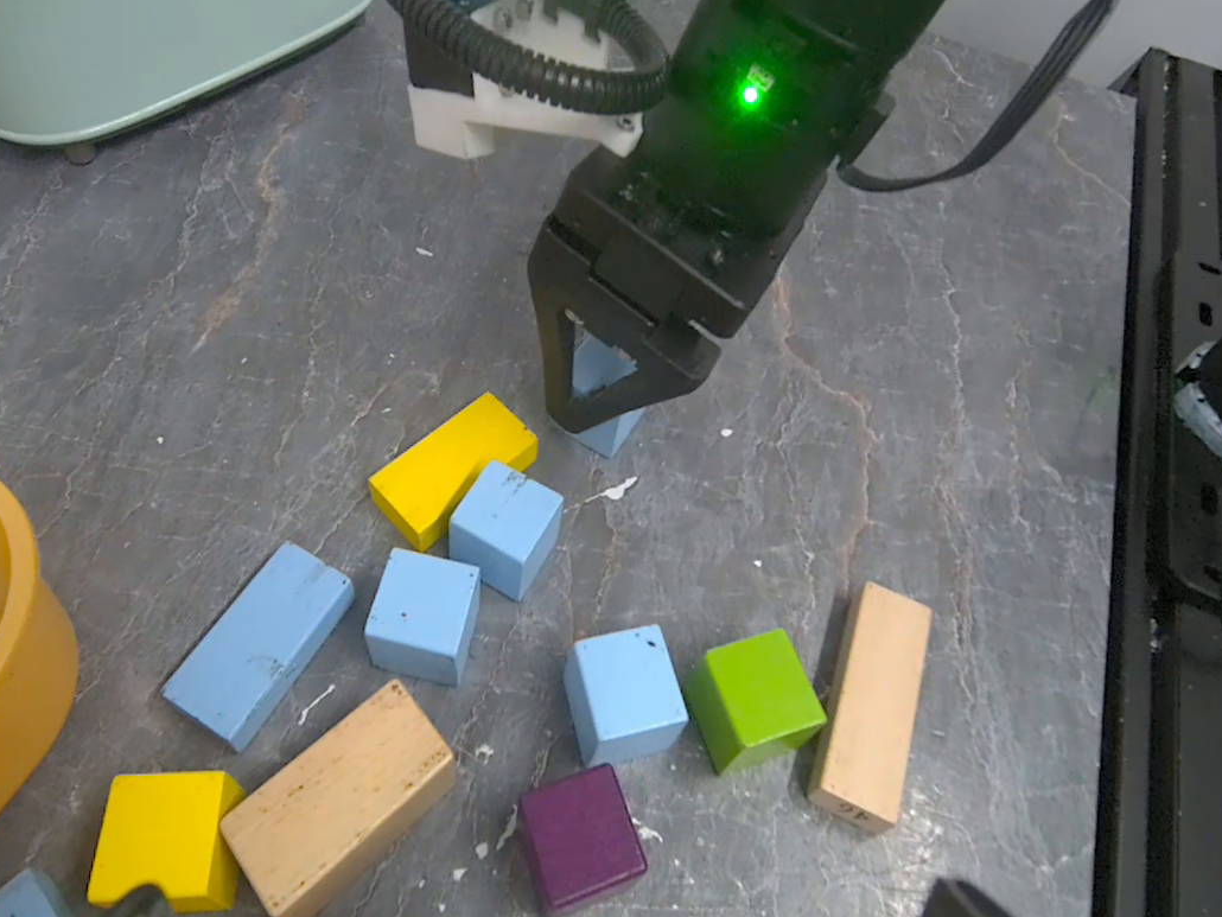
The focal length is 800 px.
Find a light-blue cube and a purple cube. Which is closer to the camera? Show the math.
Light-blue cube: at (622, 688), depth ≈ 24.4 cm
Purple cube: at (583, 846), depth ≈ 21.9 cm
Comparison: 21.9 < 24.4
Closer: purple cube
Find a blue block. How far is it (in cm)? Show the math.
Position in the image: (227, 688)
Endpoints: (223, 613), (300, 671)
Size in the image = √((300 − 223)² + (671 − 613)²) = 96 px
Real size ≈ 3.2 cm
Distance = focal length × real size ÷ size in the image = 800 × 3.2 ÷ 96 = 26.7 cm
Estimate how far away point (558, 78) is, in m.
0.202
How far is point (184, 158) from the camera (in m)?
0.406
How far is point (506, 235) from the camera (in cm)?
39.5
